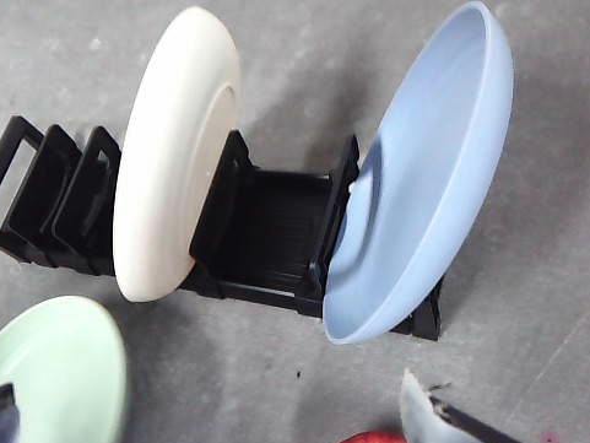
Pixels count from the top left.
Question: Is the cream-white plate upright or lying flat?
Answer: The cream-white plate is standing upright.

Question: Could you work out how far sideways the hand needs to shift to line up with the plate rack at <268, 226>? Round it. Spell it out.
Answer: four centimetres to the right

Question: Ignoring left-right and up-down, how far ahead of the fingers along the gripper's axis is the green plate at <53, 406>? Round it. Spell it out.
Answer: twenty-seven centimetres

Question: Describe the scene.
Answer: A black rack sits on a grey surface, holding a cream-white plate and a light blue plate. A pale green plate is partly in view at the lower left. Part of a red object shows at the bottom edge, near a gripper finger.

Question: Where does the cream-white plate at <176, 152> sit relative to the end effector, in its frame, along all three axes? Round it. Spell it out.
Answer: two centimetres to the left, three centimetres up, twenty centimetres forward

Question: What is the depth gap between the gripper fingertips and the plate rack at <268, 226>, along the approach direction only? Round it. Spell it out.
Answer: thirty-three centimetres

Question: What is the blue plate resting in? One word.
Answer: Rack

